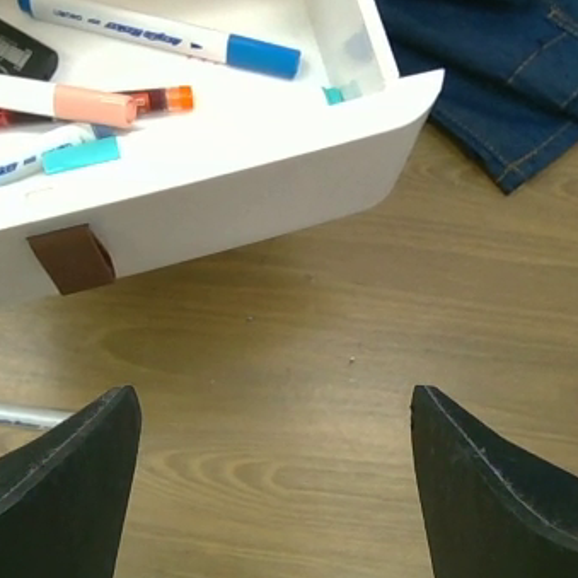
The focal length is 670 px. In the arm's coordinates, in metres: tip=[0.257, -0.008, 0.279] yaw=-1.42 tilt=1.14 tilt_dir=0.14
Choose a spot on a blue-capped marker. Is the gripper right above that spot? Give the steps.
Blue-capped marker: pixel (53, 7)
Going straight down, the gripper lands at: (280, 462)
Offset right in the picture ≈ -0.095 m
Offset up in the picture ≈ 0.180 m
Picture right, in the arm's axes = (cos(yaw), sin(yaw)) = (cos(-1.42), sin(-1.42)) = (0.150, -0.989)
Picture up, in the arm's axes = (-sin(yaw), cos(yaw)) = (0.989, 0.150)
Move = offset right × picture right + offset up × picture up = -0.095 × (0.150, -0.989) + 0.180 × (0.989, 0.150) = (0.164, 0.121) m
Target = tip + move = (0.257, -0.008) + (0.164, 0.121) = (0.421, 0.113) m
Length of the move = √(0.164² + 0.121²) = 0.204 m
Lined up (within 0.02 m)? 0.204 ≥ 0.02, so no
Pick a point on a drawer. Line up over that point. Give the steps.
Drawer: pixel (270, 161)
Going straight down, the gripper lands at: (280, 462)
Offset right in the picture ≈ -0.002 m
Offset up in the picture ≈ 0.082 m
Picture right, in the arm's axes = (cos(yaw), sin(yaw)) = (cos(-1.42), sin(-1.42)) = (0.150, -0.989)
Picture up, in the arm's axes = (-sin(yaw), cos(yaw)) = (0.989, 0.150)
Move = offset right × picture right + offset up × picture up = -0.002 × (0.150, -0.989) + 0.082 × (0.989, 0.150) = (0.081, 0.014) m
Target = tip + move = (0.257, -0.008) + (0.081, 0.014) = (0.338, 0.006) m
Length of the move = √(0.081² + 0.014²) = 0.082 m
Lined up to begin with (within 0.02 m)? 0.082 ≥ 0.02, so no
